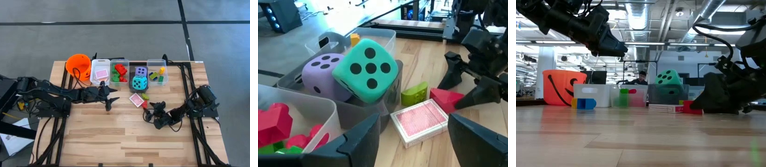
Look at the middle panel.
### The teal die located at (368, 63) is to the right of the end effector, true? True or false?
False

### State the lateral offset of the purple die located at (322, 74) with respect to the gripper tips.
Left 15.0 centimetres

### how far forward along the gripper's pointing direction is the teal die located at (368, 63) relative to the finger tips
14.5 centimetres

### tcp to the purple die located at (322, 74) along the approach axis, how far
18.4 centimetres

